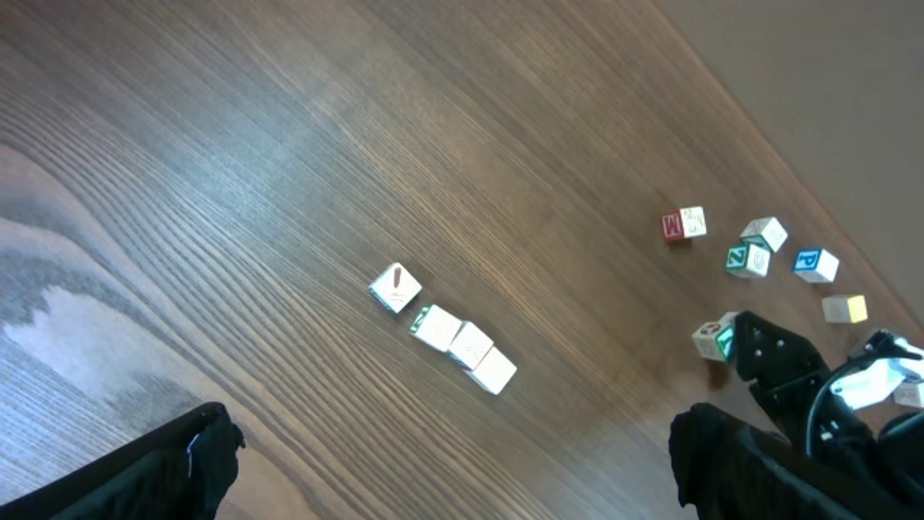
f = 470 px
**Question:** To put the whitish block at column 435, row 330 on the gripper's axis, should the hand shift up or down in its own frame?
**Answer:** Down.

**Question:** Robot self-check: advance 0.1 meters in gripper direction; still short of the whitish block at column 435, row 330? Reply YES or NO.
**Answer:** YES

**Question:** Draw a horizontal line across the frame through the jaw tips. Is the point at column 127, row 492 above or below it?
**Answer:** Below.

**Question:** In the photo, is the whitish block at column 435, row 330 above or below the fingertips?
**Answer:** Above.

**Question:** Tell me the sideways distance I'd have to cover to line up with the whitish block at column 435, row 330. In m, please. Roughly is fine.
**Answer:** 0.02 meters left.

